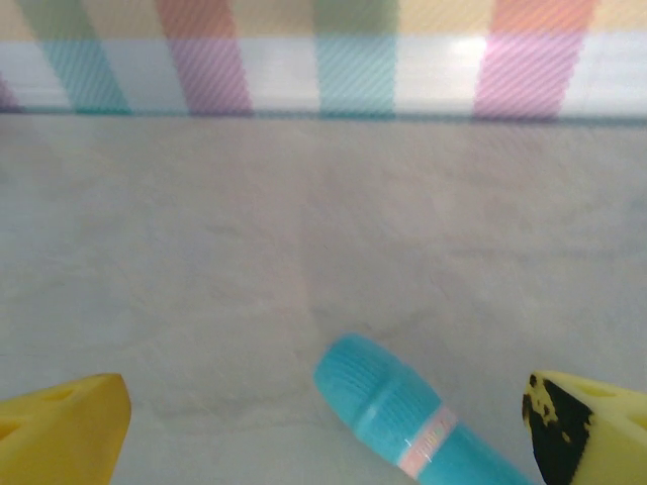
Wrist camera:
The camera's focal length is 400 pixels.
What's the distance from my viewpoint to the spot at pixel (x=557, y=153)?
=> 37.5 centimetres
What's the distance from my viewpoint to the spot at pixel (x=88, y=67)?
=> 49.6 centimetres
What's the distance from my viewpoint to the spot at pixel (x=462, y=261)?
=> 29.5 centimetres
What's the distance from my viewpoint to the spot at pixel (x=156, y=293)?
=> 29.7 centimetres
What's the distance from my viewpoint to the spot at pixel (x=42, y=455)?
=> 6.7 centimetres
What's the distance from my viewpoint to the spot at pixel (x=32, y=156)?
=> 45.2 centimetres
